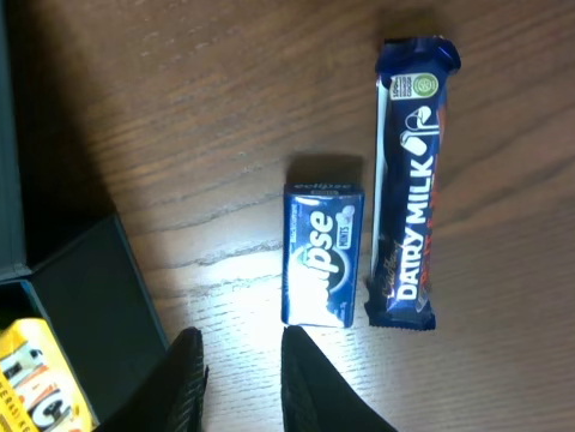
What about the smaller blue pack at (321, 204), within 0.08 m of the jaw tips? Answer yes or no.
No.
